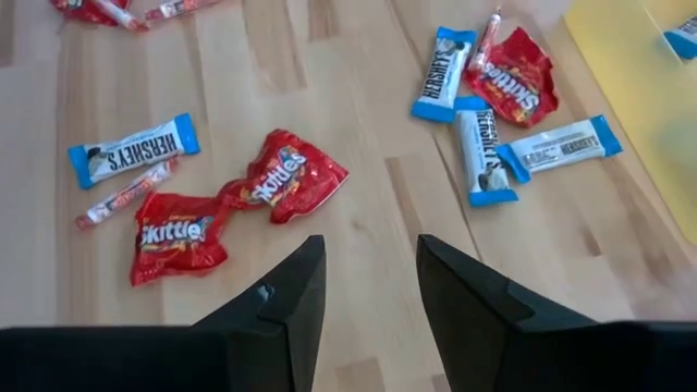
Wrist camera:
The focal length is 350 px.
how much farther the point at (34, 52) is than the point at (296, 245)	6.2 centimetres
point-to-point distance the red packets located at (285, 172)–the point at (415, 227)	10.3 centimetres
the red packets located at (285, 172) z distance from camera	26.1 centimetres
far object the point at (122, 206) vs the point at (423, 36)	the point at (423, 36)
